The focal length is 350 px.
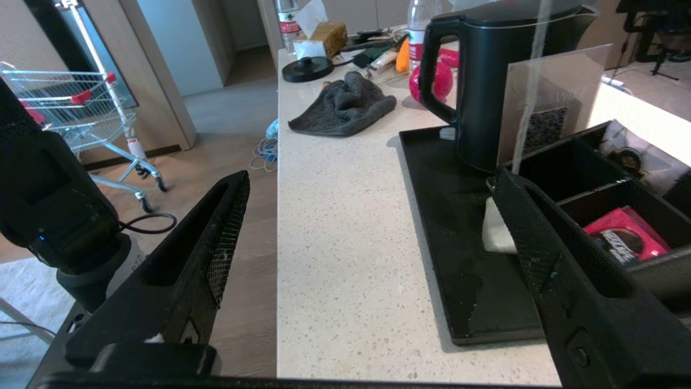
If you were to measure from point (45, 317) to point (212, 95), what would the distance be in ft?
7.895

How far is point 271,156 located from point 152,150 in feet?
3.157

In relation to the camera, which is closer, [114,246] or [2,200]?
[2,200]

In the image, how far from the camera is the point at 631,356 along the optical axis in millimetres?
62

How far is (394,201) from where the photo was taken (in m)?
0.481

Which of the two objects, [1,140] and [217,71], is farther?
[217,71]

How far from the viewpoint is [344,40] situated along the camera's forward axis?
102.0 cm

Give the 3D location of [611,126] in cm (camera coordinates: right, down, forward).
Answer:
(27.7, -7.2, 36.8)

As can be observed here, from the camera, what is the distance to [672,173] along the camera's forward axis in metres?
0.305

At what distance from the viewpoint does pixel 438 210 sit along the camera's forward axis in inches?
17.30

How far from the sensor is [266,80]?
3303 mm

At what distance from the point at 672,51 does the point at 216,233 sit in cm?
132.3

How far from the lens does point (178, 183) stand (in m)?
2.153

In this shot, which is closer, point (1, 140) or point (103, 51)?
point (1, 140)

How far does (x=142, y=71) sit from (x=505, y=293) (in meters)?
2.475

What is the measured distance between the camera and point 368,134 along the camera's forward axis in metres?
0.647

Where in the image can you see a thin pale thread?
(533,72)

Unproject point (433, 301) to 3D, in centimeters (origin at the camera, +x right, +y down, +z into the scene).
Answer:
(8.3, 10.6, 34.4)
